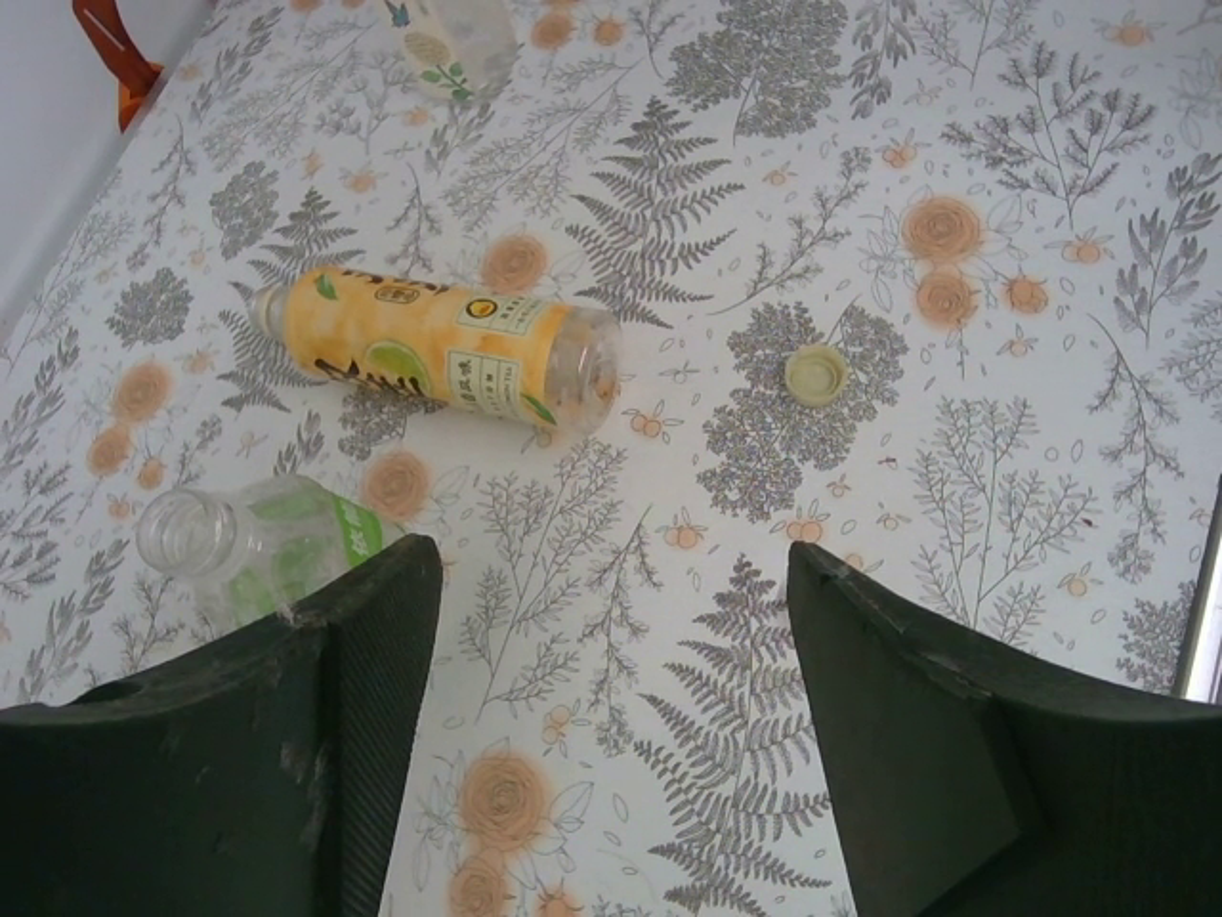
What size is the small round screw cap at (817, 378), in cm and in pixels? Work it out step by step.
True span ≈ 3.3 cm
Edges: (817, 344), (817, 407)
Span in pixels = 407 - 344 = 63 px
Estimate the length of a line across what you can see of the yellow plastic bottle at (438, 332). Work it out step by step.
True span ≈ 5.6 cm
Edges: (427, 395), (447, 286)
Span in pixels = √((447 - 427)² + (395 - 286)²) = 111 px
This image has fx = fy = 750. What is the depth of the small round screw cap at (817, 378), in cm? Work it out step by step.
Distance = focal length · true span / span in pixels = 750 · 3.3 / 63 = 39.3 cm
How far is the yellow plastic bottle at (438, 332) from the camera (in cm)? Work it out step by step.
Distance = focal length · true span / span in pixels = 750 · 5.6 / 111 = 37.8 cm
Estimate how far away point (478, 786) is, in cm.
35.9
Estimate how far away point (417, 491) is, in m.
0.411
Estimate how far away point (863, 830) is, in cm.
10.3
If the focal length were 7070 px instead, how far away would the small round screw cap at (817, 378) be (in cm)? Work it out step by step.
Distance = focal length · true span / span in pixels = 7070 · 3.3 / 63 = 370.3 cm
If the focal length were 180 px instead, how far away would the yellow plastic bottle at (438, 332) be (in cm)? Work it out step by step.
Distance = focal length · true span / span in pixels = 180 · 5.6 / 111 = 9.1 cm
